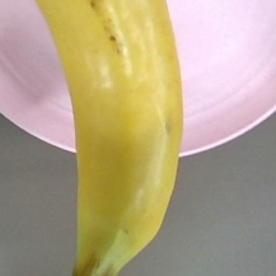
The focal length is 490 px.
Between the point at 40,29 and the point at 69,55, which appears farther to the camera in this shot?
the point at 40,29

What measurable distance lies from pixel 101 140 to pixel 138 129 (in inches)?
0.45

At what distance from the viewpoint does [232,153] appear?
0.335 meters

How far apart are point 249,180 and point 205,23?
13.2 cm

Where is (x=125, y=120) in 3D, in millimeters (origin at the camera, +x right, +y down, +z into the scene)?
(-4, -5, 140)

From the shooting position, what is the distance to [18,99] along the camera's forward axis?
283mm

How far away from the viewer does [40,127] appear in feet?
0.955

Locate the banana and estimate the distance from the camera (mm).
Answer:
(111, 79), 135 mm

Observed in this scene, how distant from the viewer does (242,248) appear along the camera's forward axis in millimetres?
402

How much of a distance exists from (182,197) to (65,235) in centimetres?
10.1

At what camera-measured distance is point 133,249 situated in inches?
6.01

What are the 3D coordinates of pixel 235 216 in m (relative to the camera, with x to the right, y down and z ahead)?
(0.074, 0.060, 0.377)

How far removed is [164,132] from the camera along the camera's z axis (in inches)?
5.68

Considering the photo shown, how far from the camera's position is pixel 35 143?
32.9 cm

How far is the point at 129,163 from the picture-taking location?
0.143 m

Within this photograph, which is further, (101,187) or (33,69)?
(33,69)

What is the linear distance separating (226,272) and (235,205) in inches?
3.35

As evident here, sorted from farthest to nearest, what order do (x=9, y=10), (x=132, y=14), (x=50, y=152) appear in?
(x=50, y=152) > (x=9, y=10) > (x=132, y=14)
